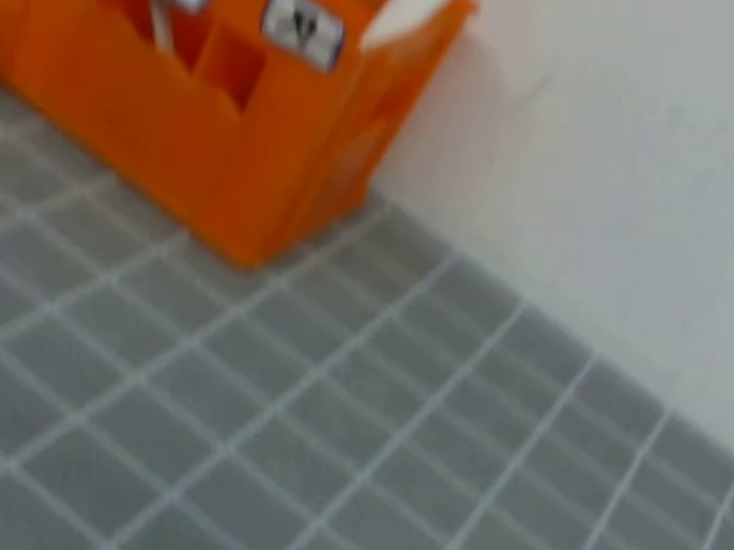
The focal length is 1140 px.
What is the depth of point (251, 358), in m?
0.512
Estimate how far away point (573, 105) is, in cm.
58.8
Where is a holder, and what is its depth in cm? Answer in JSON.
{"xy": [206, 82], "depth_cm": 51.9}
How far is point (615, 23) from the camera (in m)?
0.562
